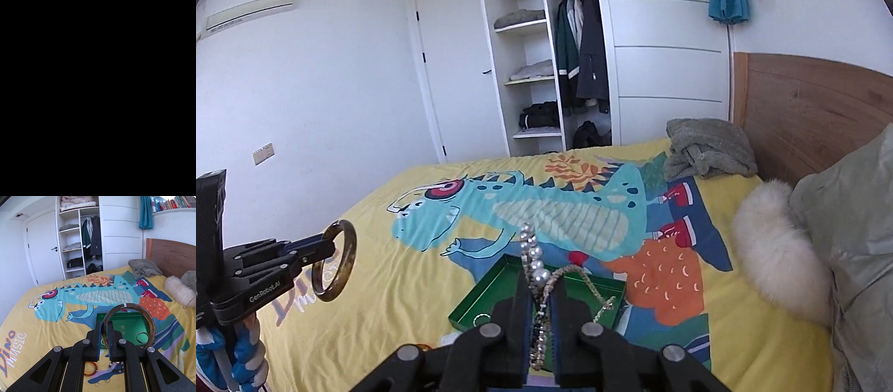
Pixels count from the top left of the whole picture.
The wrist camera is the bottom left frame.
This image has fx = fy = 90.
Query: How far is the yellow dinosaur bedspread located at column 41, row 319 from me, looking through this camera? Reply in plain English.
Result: The camera is 57.2 centimeters from the yellow dinosaur bedspread located at column 41, row 319.
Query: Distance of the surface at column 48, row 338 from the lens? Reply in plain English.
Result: I'd say 44.0 centimeters.
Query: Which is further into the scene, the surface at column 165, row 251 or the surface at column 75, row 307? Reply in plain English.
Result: I think the surface at column 165, row 251.
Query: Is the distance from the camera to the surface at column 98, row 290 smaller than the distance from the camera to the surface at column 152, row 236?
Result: Yep
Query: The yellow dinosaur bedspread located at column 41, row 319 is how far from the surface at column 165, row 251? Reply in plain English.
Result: It comes to 142.5 centimeters.
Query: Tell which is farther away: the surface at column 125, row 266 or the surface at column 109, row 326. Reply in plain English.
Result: The surface at column 125, row 266, I'd say.
